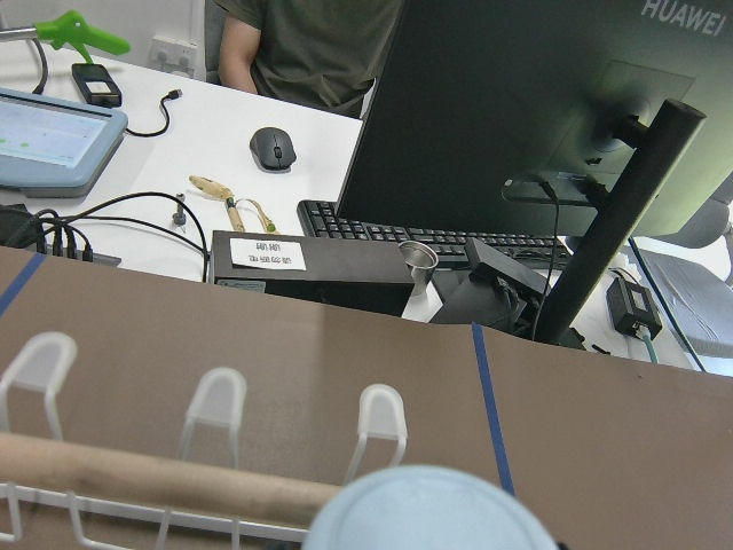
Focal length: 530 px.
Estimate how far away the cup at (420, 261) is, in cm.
71.0
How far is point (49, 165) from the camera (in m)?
0.666
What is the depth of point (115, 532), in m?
0.301
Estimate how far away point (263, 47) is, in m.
1.269
